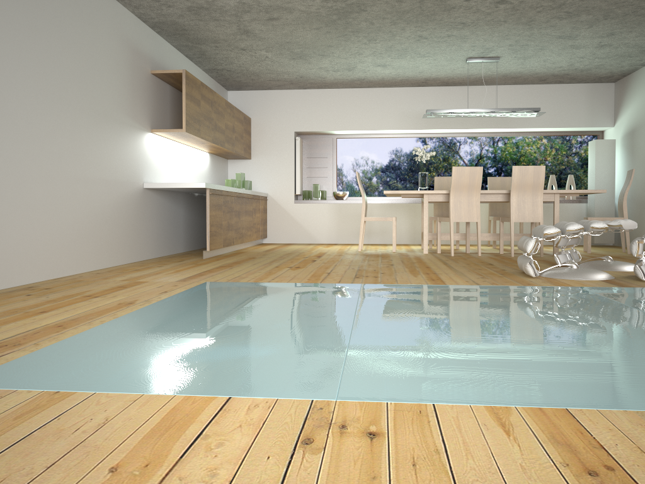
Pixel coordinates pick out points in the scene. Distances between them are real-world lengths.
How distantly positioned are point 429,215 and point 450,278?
463cm

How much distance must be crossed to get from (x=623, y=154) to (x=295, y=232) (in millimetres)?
4998

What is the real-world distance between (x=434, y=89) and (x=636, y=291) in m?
5.74

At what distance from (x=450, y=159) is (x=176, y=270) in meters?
5.62

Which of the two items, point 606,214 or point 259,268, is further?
point 606,214

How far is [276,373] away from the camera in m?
1.72

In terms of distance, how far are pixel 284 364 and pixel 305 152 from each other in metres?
7.63

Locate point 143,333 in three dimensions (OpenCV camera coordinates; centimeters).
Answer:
(-73, 44, 229)

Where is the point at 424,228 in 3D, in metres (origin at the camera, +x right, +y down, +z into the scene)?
(1.23, 0.04, 6.71)

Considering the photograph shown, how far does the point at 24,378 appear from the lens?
1.66 m

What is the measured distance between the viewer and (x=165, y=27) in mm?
5899

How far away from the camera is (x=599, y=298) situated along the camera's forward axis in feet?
10.6

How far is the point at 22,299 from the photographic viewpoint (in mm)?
3193

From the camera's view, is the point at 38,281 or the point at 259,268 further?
the point at 259,268

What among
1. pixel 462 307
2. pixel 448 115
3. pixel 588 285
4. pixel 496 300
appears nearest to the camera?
pixel 462 307

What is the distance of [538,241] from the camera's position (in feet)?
13.7

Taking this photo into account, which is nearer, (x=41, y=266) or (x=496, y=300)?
(x=496, y=300)

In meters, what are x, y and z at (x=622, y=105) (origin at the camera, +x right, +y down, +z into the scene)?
(4.37, -1.75, 8.15)

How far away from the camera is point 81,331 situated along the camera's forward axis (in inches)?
91.3

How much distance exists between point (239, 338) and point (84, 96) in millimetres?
3275

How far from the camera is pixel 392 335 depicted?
2248mm

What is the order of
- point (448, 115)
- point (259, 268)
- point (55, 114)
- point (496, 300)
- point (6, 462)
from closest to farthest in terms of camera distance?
point (6, 462)
point (496, 300)
point (55, 114)
point (259, 268)
point (448, 115)

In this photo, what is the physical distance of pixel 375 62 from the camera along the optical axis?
7.28 meters
